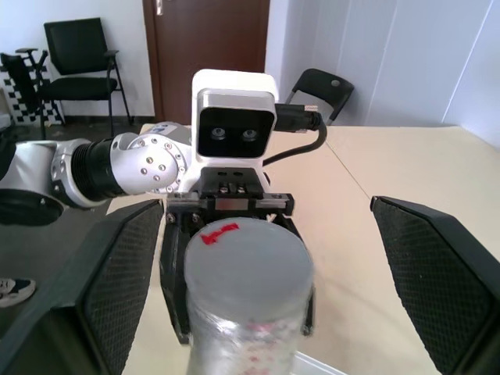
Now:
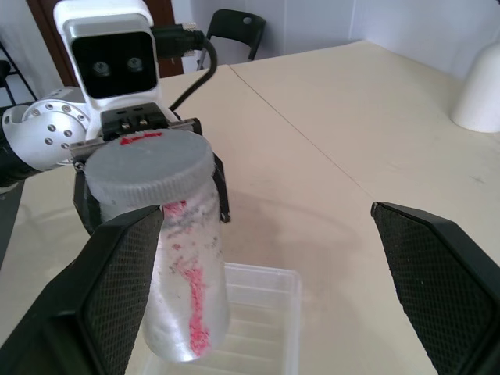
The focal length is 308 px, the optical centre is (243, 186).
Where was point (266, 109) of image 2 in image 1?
[346, 180]
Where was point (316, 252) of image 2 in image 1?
[381, 361]
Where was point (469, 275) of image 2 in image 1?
on the gripper
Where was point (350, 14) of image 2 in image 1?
[447, 98]
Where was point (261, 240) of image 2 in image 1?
[322, 326]
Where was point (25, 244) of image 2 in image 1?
hidden
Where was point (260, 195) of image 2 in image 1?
[327, 274]
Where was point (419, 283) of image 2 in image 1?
on the gripper
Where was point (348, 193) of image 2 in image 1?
hidden
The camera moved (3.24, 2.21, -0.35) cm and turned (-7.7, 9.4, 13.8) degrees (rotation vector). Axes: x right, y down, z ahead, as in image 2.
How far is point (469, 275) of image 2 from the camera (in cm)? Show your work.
Match in image 1: it moves with the camera, so can't triangulate
Depth by eye ≈ 6.0 cm
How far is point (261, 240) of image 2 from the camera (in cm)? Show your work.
Match in image 1: (322, 326)
Lens distortion: small
Corrected for the turn = (322, 326) rotated by (7.7, -9.4, -13.8) degrees = (292, 260)
Shift in x = 292 - 261 = 31 px
Pixels from centre = 292 - 243 = 49 px
Depth = (focal length * move right - pixels from centre * move ahead) / shift = (308 * 3.24 - 49 * (-0.35)) / 31 = (997.92 - (-17.15)) / 31 = 1015.07 / 31 = 32.7 cm
